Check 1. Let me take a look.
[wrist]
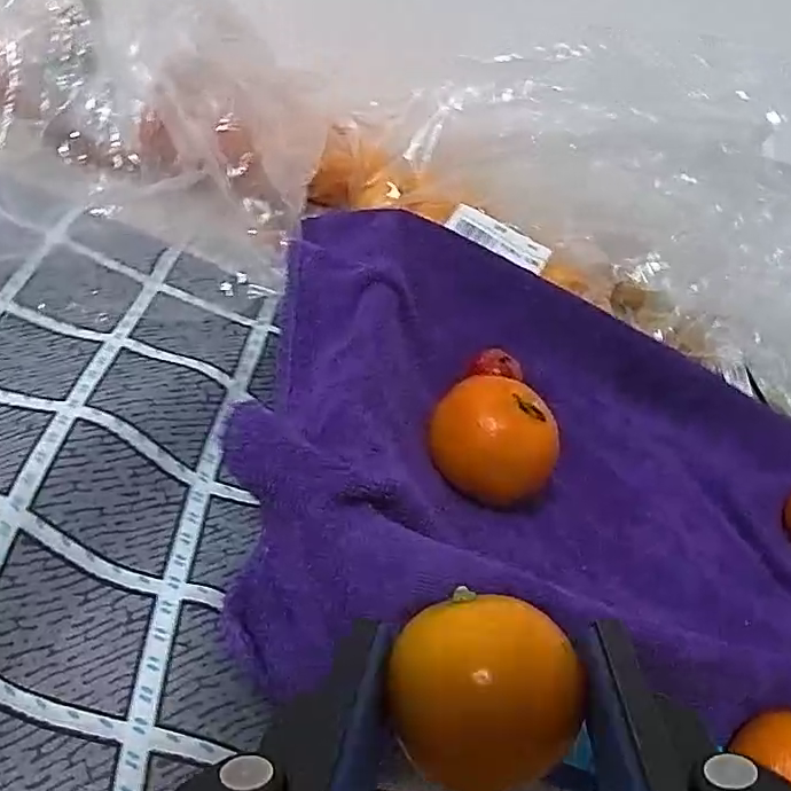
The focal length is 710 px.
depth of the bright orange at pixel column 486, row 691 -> 99mm
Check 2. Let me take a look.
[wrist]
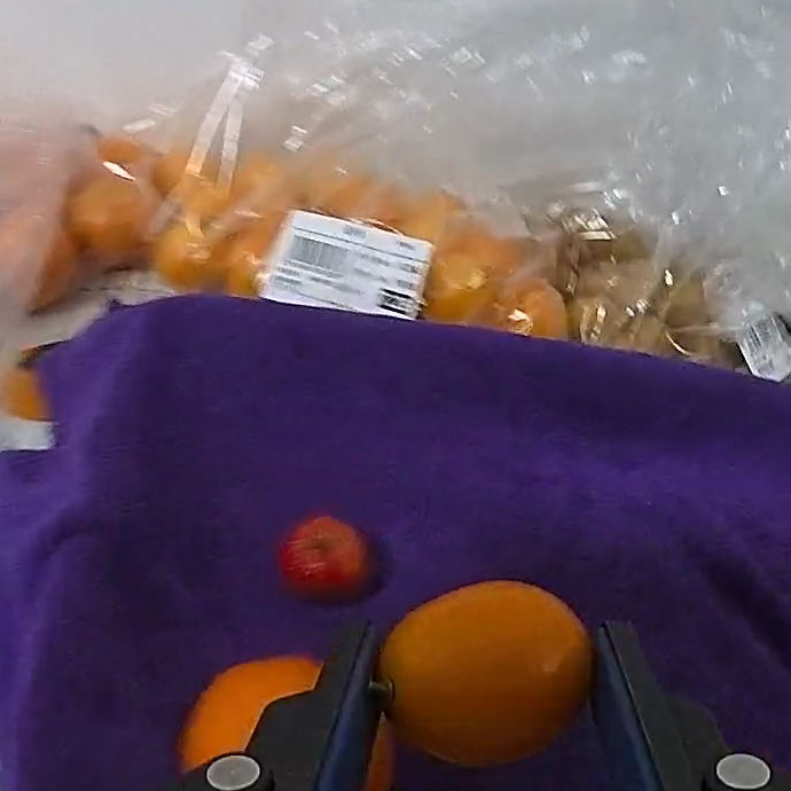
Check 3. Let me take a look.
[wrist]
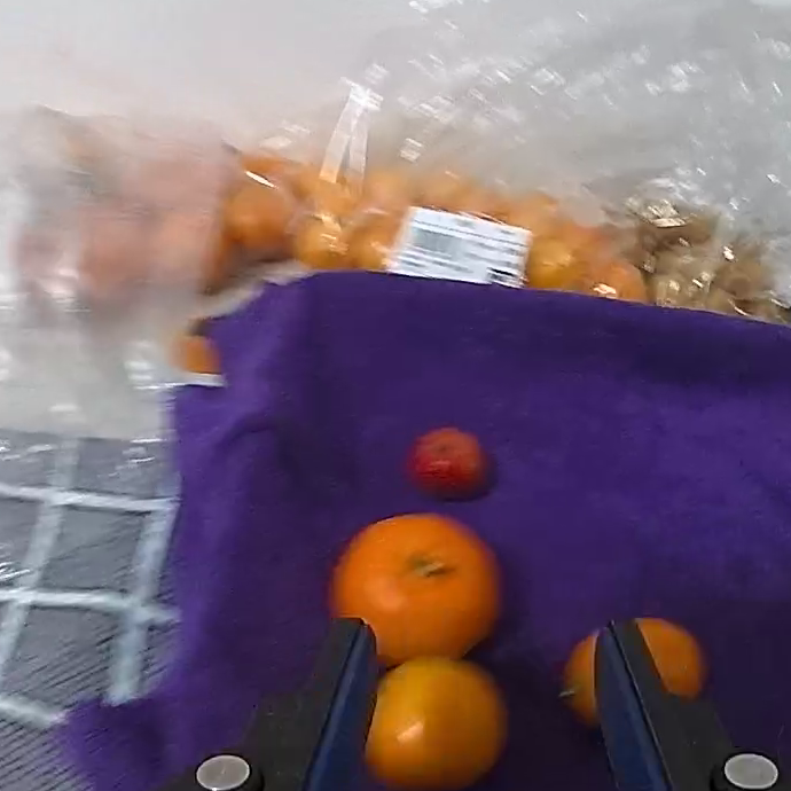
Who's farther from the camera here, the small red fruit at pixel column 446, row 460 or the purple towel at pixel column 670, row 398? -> The purple towel
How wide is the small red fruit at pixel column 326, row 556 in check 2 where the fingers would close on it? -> 24mm
